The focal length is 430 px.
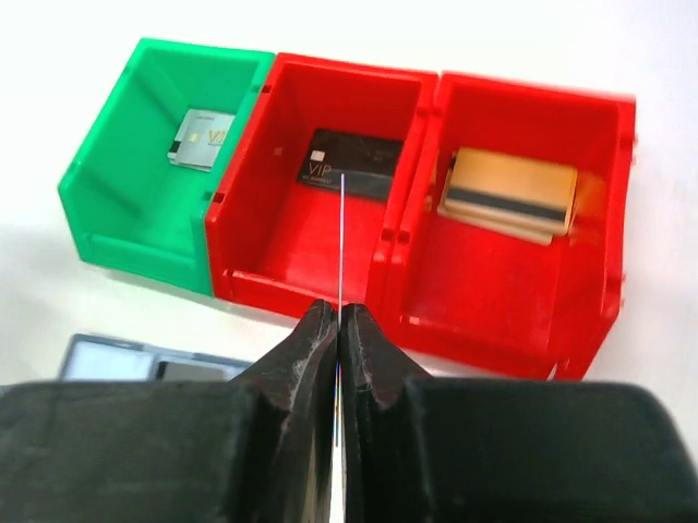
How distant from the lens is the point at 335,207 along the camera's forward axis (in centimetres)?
34.1

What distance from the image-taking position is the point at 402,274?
24.2 cm

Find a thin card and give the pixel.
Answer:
[341, 240]

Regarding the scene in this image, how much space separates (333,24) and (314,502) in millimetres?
437

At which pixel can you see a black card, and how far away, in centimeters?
(351, 163), 34.7 centimeters

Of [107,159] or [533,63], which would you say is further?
[533,63]

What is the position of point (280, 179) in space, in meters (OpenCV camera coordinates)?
(-0.051, -0.062, 0.334)

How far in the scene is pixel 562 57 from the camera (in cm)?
36.4

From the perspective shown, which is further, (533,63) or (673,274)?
(533,63)

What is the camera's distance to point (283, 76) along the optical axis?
0.990 feet

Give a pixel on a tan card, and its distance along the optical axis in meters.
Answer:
(507, 194), 0.316 meters

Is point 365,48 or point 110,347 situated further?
point 365,48

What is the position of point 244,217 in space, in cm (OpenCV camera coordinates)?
(-7.0, -2.8, 29.6)

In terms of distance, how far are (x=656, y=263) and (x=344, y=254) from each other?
0.220 meters

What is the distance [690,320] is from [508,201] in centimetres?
14.0

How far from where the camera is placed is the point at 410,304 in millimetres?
303

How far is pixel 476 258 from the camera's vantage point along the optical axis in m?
0.313

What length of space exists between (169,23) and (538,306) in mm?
453

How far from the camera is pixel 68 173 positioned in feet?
0.972

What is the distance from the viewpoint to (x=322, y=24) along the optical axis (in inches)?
16.40
